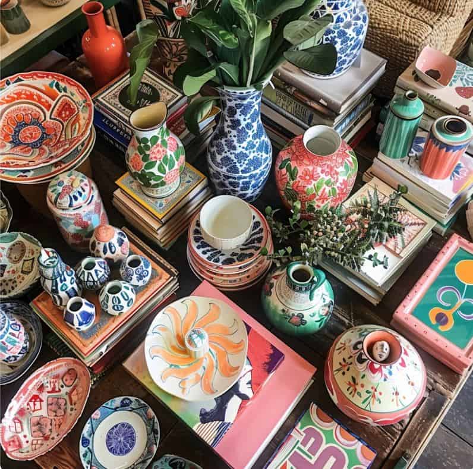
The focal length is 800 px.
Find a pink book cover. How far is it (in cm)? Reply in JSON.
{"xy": [262, 399], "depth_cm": 154.9}
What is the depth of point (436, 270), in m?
1.687
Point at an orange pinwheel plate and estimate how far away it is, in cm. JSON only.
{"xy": [196, 348], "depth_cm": 152.7}
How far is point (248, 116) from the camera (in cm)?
165.0
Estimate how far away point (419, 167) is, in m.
1.779
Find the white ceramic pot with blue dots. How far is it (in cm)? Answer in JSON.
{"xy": [240, 145], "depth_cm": 168.7}
